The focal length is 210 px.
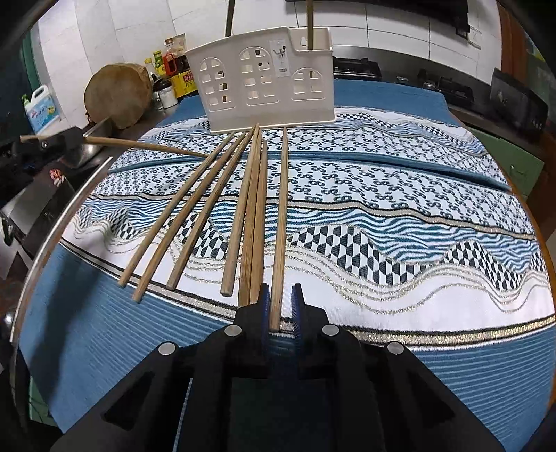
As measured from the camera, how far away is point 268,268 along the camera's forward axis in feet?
0.472

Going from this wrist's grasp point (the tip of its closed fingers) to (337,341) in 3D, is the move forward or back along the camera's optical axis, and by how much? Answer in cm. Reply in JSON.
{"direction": "back", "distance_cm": 5.7}

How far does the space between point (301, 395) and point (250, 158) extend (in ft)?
0.710

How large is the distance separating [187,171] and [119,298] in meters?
0.168

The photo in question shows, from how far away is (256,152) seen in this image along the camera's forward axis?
22.5 centimetres

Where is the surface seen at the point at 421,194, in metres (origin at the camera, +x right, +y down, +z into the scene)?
(0.133, -0.038, 0.162)

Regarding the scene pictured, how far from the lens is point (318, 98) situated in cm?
23.4

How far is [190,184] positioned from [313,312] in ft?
0.613

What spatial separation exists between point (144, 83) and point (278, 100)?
0.629 meters

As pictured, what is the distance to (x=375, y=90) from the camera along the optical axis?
328mm

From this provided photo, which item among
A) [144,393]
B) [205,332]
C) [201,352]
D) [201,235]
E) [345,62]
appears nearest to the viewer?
[144,393]

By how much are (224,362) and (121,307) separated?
14.0cm

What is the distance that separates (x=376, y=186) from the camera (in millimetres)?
177

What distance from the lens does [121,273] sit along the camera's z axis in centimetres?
16.1

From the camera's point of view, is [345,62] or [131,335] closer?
[131,335]

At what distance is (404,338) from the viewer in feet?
0.327

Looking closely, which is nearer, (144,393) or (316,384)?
(144,393)

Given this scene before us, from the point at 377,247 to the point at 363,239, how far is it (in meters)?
0.011

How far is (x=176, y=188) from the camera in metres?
0.221

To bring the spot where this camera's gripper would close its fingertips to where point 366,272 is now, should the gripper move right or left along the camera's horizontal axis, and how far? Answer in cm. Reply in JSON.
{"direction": "right", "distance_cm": 5.7}

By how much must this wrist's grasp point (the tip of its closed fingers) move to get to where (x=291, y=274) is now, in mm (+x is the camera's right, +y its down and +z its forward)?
(8, -12, 10)

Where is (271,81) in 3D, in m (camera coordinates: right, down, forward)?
(-0.007, -0.196, 0.219)

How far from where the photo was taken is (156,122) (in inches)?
20.58

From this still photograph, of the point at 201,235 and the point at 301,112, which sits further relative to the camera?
the point at 301,112

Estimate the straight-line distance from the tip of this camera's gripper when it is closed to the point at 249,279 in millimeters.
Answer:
23

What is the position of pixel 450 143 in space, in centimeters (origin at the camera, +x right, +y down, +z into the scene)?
(24.6, -13.2, 20.7)

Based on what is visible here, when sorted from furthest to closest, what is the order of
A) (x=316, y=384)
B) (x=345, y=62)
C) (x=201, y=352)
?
(x=345, y=62) > (x=316, y=384) > (x=201, y=352)
